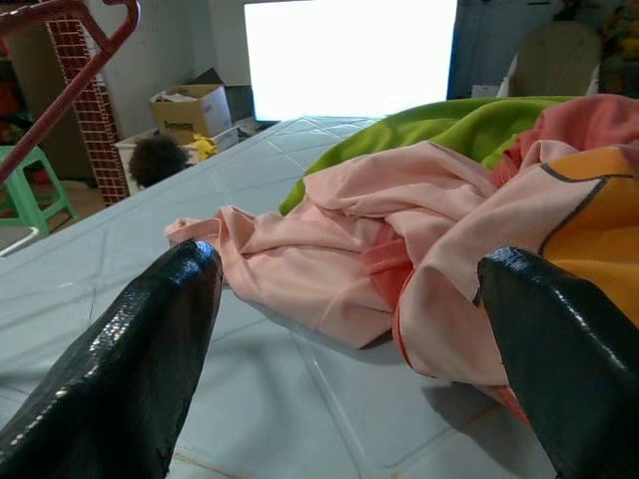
1. The spot at pixel (205, 229): more than 150 millimetres from the lens or not?
yes
2. Estimate how far from the lens the spot at pixel (448, 374) is. (Unit: mm) Digits only.
157
3. From the camera, how far is the spot at pixel (94, 296) (mm)? Digits only.
242
4. From where this photo was taken, how far away is the spot at pixel (201, 173) (mm)? Digits only.
455
5. Give the depth of the spot at pixel (305, 356) relative to the camera. (Unit: mm) Digits only.
192
6. Find the depth of the spot at pixel (256, 221). (Unit: mm) Digits only.
288
7. Compute the depth of the spot at pixel (568, 243) in camera coordinates. (Unit: mm) Digits only.
138
